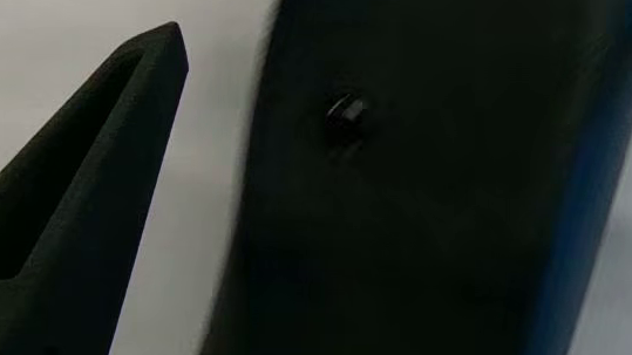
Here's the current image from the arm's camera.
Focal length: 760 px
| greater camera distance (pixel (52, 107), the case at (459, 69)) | pixel (52, 107) |
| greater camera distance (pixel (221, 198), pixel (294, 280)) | pixel (221, 198) |
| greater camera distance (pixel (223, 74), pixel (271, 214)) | pixel (223, 74) |
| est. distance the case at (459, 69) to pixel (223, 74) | 0.073 metres |
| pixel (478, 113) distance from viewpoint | 0.141 metres |
